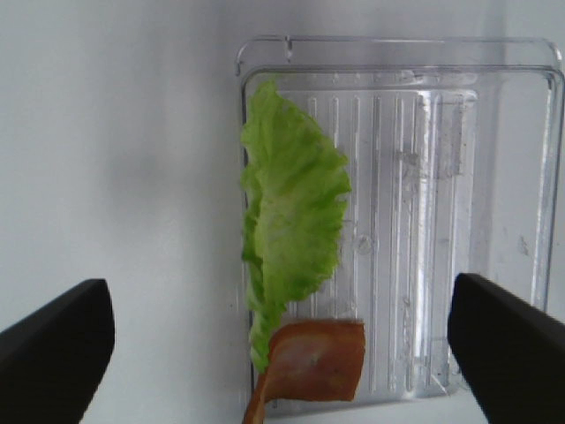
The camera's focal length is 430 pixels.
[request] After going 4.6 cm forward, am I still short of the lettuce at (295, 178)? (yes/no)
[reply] Yes.
